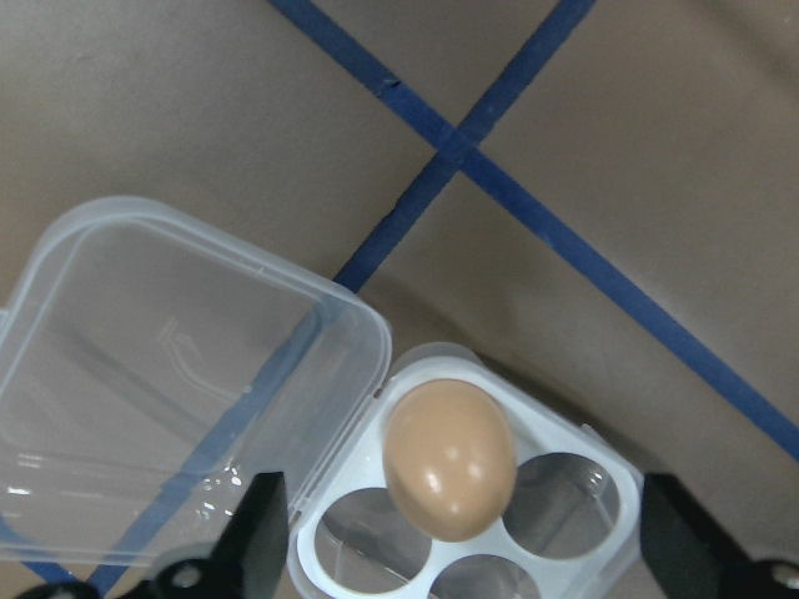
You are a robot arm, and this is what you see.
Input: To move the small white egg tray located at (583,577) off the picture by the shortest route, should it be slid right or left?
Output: right
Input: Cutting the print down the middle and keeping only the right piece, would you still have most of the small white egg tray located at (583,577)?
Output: yes
